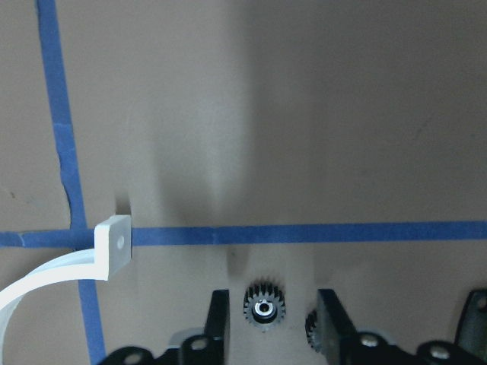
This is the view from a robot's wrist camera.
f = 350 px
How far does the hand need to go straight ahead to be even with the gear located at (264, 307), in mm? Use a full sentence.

Along where the gripper points, the separation between its tips and the gear located at (264, 307) is 29 millimetres.

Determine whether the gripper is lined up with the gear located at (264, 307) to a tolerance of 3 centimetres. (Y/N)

Y

